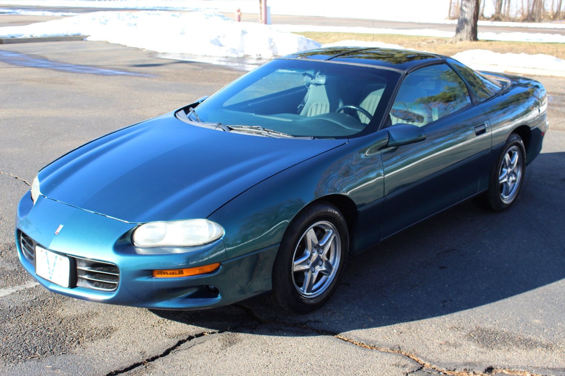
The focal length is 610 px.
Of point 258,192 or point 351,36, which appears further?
point 351,36

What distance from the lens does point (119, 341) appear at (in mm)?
3332

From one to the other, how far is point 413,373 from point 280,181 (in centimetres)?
123

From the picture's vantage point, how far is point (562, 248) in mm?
4676

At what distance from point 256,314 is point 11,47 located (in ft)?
54.3

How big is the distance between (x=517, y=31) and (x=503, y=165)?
24290mm

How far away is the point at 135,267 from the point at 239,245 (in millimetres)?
533

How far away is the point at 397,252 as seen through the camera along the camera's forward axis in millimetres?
4574

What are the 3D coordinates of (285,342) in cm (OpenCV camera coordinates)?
(2, 85, 335)

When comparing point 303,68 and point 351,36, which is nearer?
point 303,68

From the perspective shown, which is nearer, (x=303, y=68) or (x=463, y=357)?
(x=463, y=357)

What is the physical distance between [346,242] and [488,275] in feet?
3.73

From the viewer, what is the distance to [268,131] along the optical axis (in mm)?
4125

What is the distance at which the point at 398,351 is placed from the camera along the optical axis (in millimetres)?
3275

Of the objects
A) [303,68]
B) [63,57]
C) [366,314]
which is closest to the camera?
[366,314]

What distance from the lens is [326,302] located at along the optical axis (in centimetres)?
379

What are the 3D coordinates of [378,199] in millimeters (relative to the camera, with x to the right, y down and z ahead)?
(618, 74, 3922)

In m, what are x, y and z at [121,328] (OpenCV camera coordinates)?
(-0.92, 0.80, 3.48)

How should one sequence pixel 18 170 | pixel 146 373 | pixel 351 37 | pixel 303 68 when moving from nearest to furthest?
pixel 146 373, pixel 303 68, pixel 18 170, pixel 351 37

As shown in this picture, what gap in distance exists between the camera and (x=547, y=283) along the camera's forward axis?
4.12m

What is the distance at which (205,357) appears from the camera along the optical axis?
318cm

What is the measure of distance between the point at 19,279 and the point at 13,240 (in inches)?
26.6

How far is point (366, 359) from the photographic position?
3.19m
